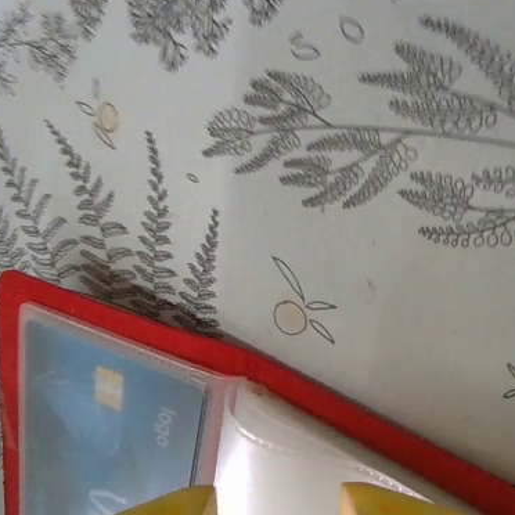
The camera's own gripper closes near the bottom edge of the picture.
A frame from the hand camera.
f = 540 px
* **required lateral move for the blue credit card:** left
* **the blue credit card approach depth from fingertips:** 1.8 inches
